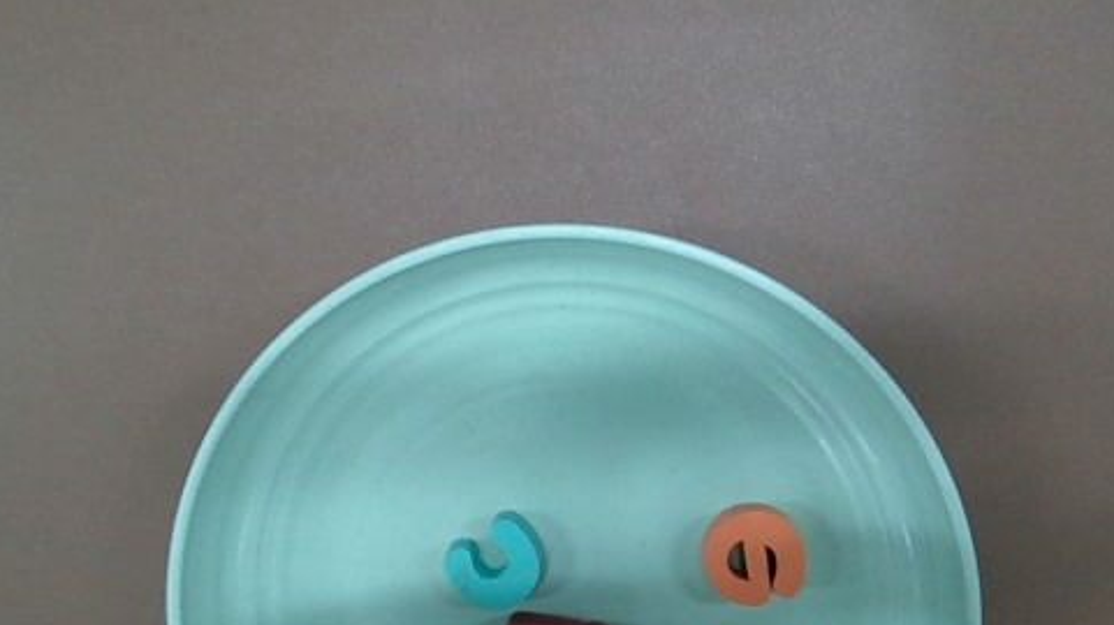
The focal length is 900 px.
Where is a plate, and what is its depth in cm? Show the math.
Pixel: (601, 383)
Edges: (170, 572), (976, 572)
Span in pixels = 976 − 170 = 806 px
Real span ≈ 19.4 cm
Depth = focal length × real span / span in pixels = 900 × 19.4 / 806 = 21.7 cm
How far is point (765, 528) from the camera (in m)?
0.226
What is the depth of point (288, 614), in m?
0.240
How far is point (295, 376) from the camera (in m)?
0.220
